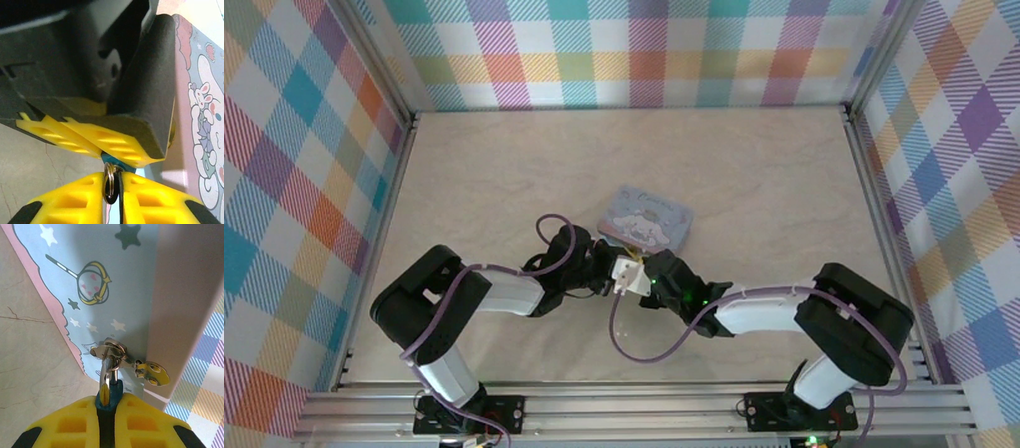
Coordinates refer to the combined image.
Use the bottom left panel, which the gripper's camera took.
Query: which one closer to gripper, the padlock at pixel (114,394) or the tin at pixel (112,294)?
Result: The padlock.
